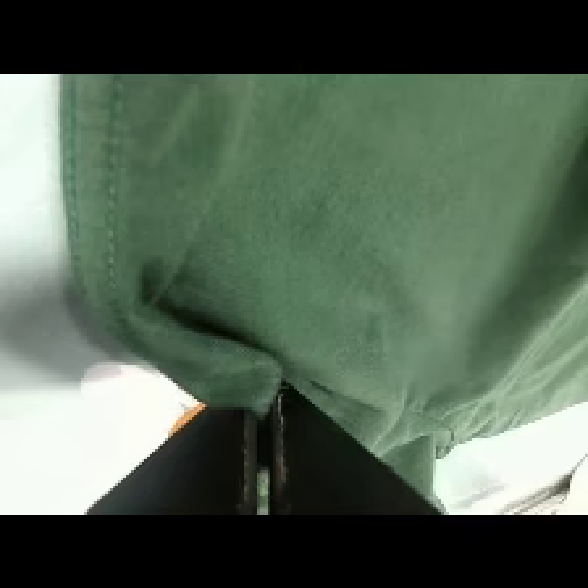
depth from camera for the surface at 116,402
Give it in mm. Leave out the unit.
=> 154
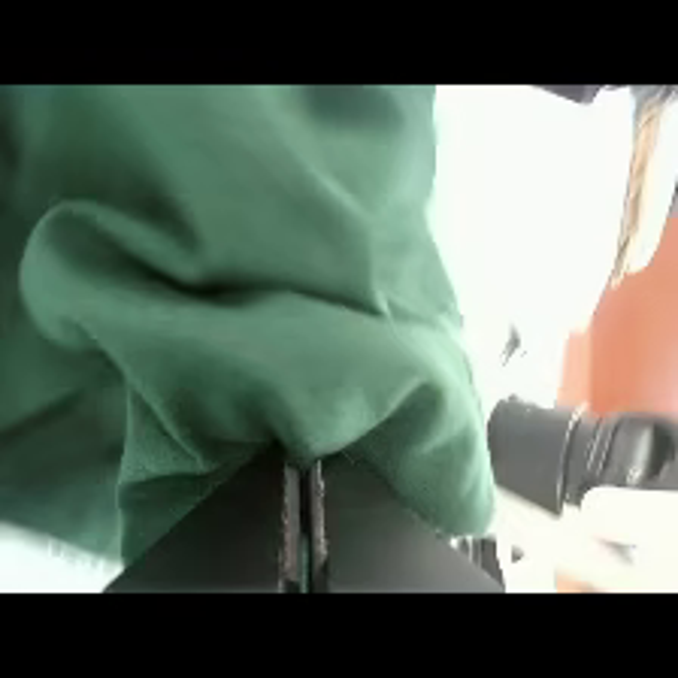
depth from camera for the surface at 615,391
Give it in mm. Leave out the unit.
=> 1379
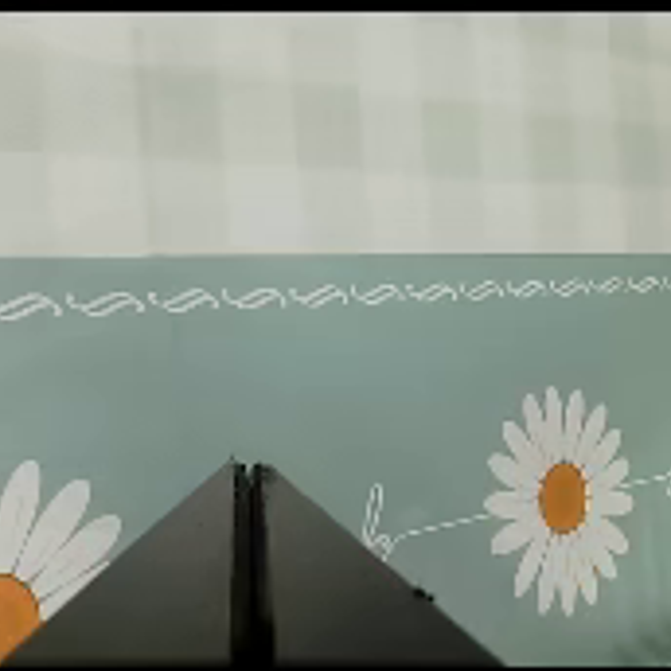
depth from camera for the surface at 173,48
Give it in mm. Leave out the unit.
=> 386
